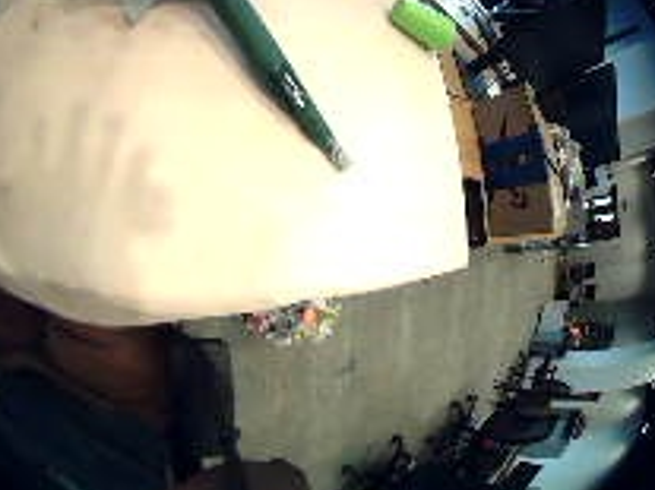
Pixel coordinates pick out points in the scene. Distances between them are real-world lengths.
Going straight from the spot at pixel column 156, row 229 to the spot at pixel column 349, row 17 covers 398 mm.
From where the picture was taken, the spot at pixel column 213, row 42 is about 174 mm away.
Checking the spot at pixel column 349, row 17 against the spot at pixel column 156, row 229, the farther from the camera turns out to be the spot at pixel column 349, row 17.
The spot at pixel column 109, row 109 has a depth from the camera of 135 mm.
A string stretched from the spot at pixel column 169, row 219 to the spot at pixel column 194, row 11 would measure 228 mm.
